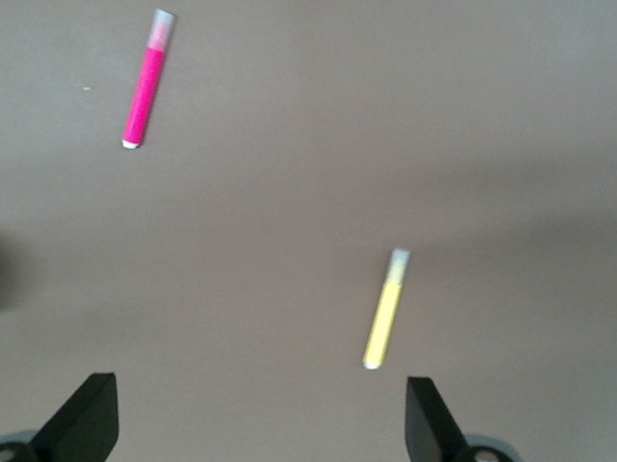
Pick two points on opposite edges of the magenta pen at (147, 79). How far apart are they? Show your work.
True span ≈ 13.3 cm
Edge pixels: (130, 147), (166, 12)
Span in pixels = √((166 − 130)² + (147 − 12)²) = 140 px
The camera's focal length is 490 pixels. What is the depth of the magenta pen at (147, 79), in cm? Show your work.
Depth = focal length × true span / span in pixels = 490 × 13.3 / 140 = 46.5 cm
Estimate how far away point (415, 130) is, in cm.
47.4
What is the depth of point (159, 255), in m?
0.51
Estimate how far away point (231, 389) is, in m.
0.54
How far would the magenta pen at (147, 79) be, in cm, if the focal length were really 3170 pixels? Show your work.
Depth = focal length × true span / span in pixels = 3170 × 13.3 / 140 = 301.1 cm
